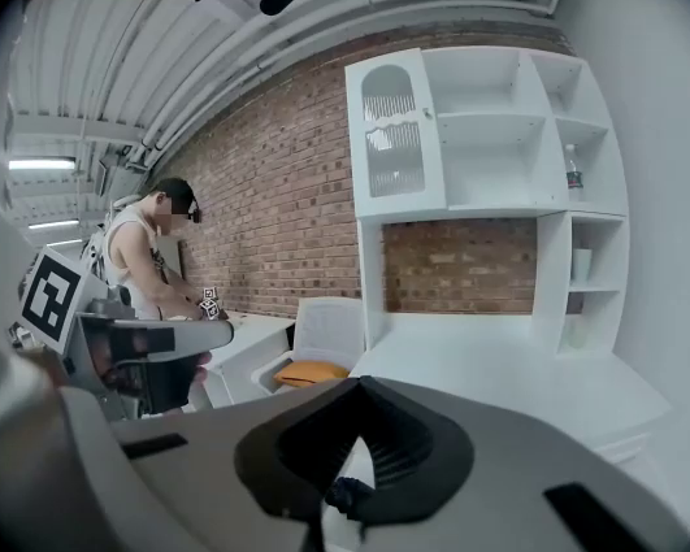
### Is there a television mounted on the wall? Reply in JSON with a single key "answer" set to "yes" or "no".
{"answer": "no"}

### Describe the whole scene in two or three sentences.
A wide-angle view shows a room with a brick wall, a white desk with a tall shelving unit, and a white chair holding an orange cushion. On the left, a person in a sleeveless white top and a dark cap leans over a white surface. Dark gripper parts fill the foreground, and a square black-and-white marker is visible at the left.

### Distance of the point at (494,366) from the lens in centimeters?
In camera coordinates, the point at (494,366) has a depth of 49.4 centimetres.

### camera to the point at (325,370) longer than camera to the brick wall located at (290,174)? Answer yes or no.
No

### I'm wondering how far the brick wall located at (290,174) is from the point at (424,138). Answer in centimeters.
The distance from the point at (424,138) to the brick wall located at (290,174) is 84.2 centimetres.

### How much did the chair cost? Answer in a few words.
Can't tell from the photo.

